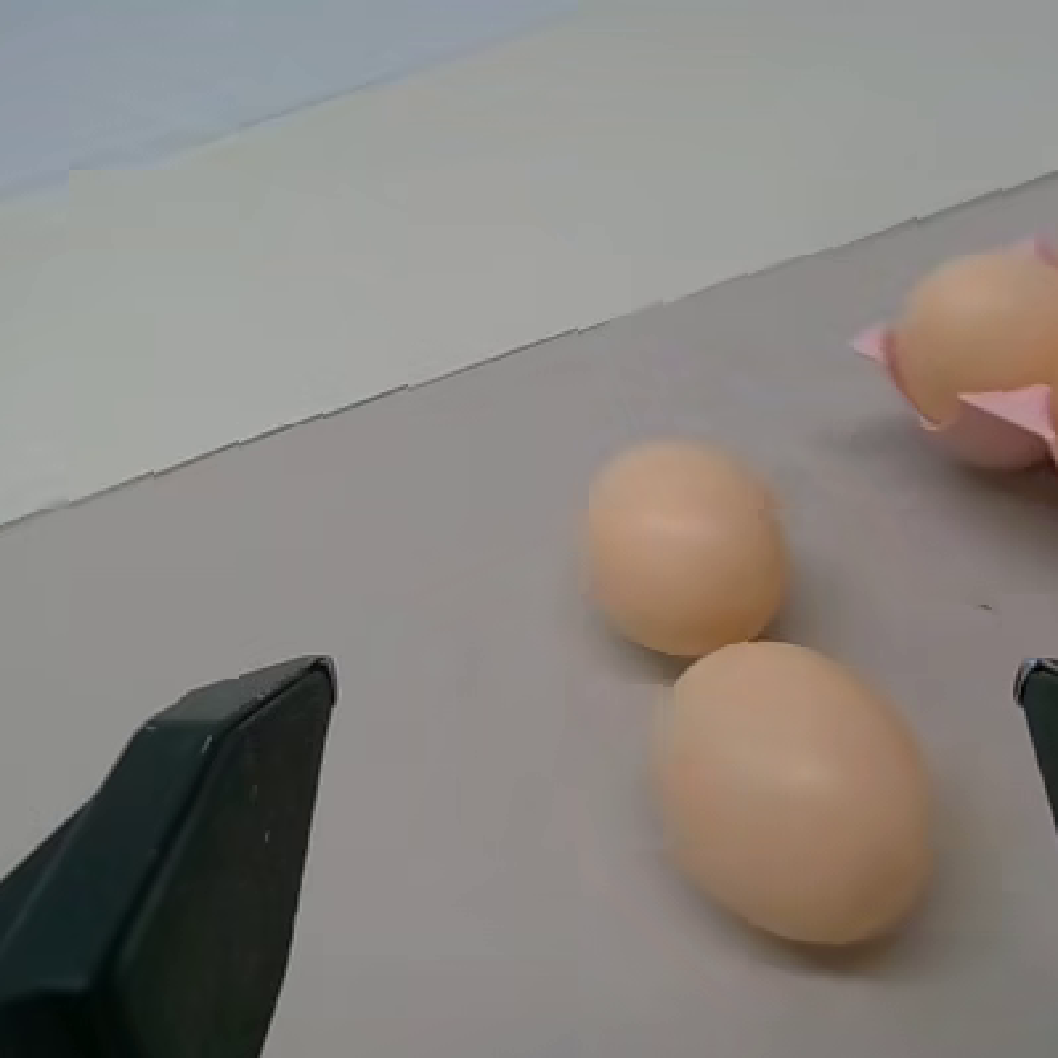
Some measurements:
Side to side, the width of the egg @ (794, 783) is about 0.04 m.
